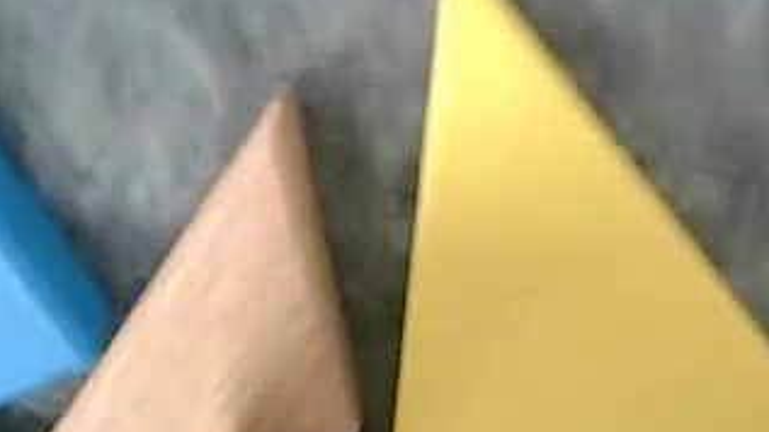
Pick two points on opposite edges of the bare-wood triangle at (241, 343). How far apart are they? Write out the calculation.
Physical span ≈ 2.4 cm
Edge pixels: (148, 282), (359, 420)
Span in pixels = sqrt((359 - 148)^2 + (420 - 282)^2) = 252 px
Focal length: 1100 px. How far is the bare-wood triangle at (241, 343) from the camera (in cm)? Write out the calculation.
Depth = focal length * physical span / span in pixels = 1100 * 2.4 / 252 = 10.5 cm
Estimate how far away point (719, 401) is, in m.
0.105
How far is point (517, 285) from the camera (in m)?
0.100
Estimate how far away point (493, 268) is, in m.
0.100
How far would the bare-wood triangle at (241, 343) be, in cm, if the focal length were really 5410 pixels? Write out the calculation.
Depth = focal length * physical span / span in pixels = 5410 * 2.4 / 252 = 51.5 cm
